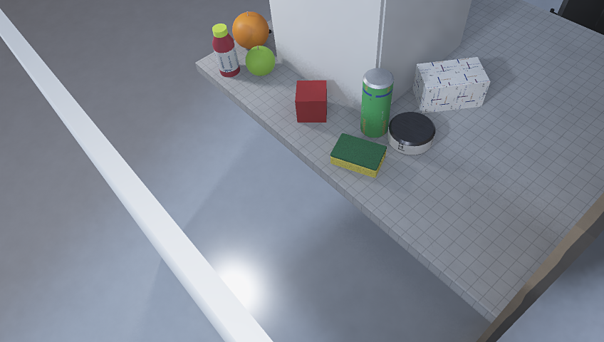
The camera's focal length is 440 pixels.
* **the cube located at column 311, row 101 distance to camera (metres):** 0.841
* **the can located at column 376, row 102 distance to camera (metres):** 0.772
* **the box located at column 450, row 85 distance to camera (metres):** 0.830
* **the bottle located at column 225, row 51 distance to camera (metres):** 0.932
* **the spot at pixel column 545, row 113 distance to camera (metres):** 0.860
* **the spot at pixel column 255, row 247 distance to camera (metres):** 1.403
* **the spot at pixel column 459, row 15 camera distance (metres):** 0.908
